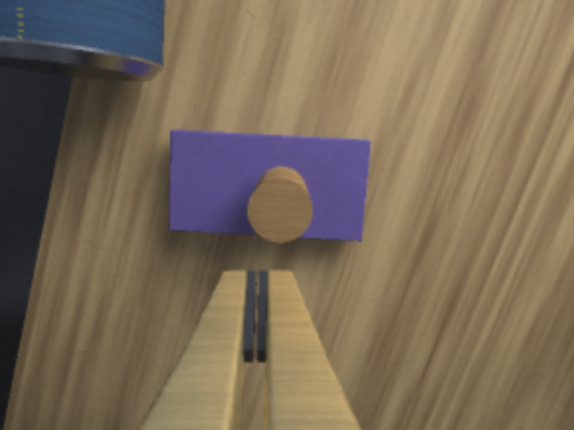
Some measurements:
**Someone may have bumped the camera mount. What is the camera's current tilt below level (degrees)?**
77

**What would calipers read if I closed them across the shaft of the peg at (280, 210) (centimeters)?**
2

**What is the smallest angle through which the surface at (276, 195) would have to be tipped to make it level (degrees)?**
0

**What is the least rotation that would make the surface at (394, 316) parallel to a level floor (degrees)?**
0

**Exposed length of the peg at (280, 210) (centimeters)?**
4

